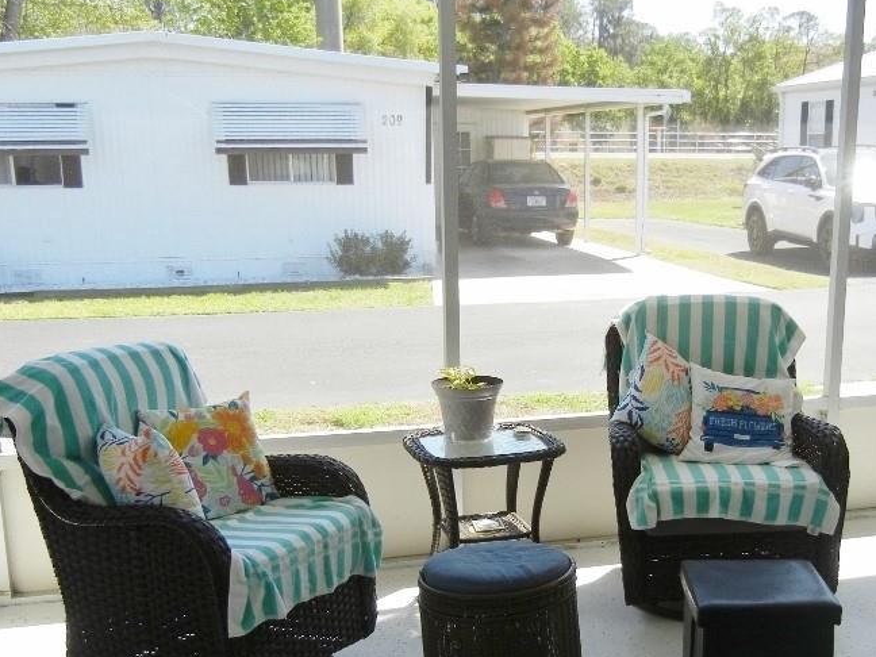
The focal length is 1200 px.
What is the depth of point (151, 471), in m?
3.224
